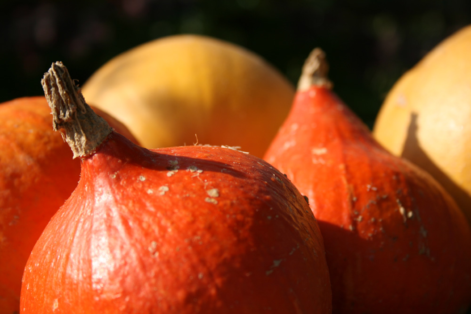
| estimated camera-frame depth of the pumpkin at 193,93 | 0.596m |
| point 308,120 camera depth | 0.480m |
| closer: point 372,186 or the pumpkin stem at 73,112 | the pumpkin stem at 73,112 |
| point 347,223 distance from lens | 0.420m |
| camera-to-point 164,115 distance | 0.584m |
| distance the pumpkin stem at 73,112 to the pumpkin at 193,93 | 0.253m |
